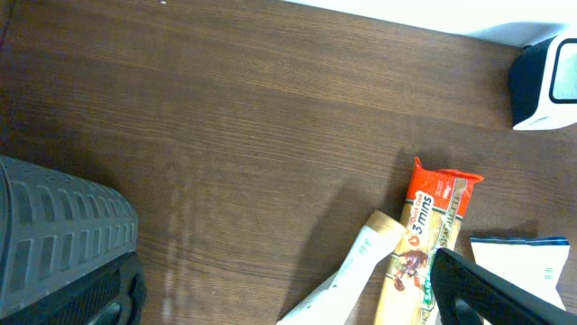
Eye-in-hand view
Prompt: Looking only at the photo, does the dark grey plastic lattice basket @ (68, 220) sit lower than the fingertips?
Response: No.

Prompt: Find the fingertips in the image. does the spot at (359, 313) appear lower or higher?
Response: Lower.

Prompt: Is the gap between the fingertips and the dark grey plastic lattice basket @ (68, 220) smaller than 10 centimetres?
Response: No.

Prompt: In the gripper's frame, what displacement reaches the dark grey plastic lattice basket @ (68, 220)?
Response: Left 16.5 centimetres, down 6.2 centimetres, forward 10.5 centimetres.

